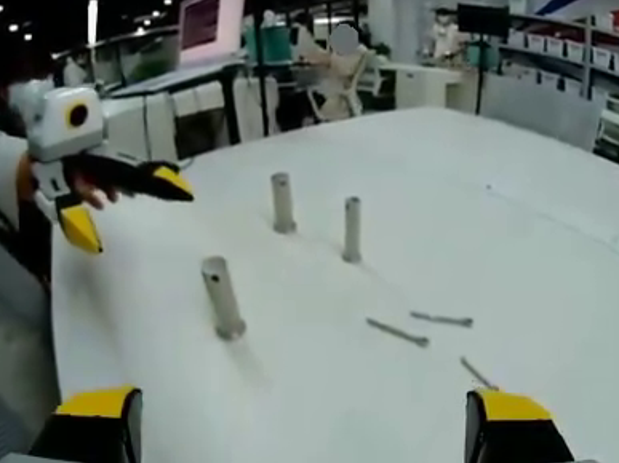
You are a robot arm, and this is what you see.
Q1. Which is closer to the camera if you compare the spot at column 397, row 253 and the spot at column 175, row 455? Tell me briefly.
A1. The spot at column 175, row 455, I think.

Q2. How much is the distance from the spot at column 79, row 372 to the spot at column 483, row 347? [mm] Tell me briefly.
A2. The distance is about 317 mm.

Q3. Distance of the spot at column 79, row 372 from the lens? [mm] Tell me briefly.
A3. Depth: 206 mm.

Q4. How far are the spot at column 175, row 455 and the spot at column 10, row 340 from each other? [mm] Tell me briefly.
A4. Best guess: 201 mm.

Q5. Estimate the camera's range to the spot at column 10, row 340. [mm] Tell me briefly.
A5. About 206 mm.

Q6. I'm wondering how far the spot at column 543, row 69 is from the spot at column 397, row 253. [mm] Tell me briefly.
A6. 5304 mm or so.

Q7. Find the depth of the spot at column 275, row 59. [mm] Tell me briefly.
A7. Its depth is about 1826 mm.

Q8. i need the depth for the spot at column 483, row 347
[mm] Tell me briefly.
A8. About 223 mm.

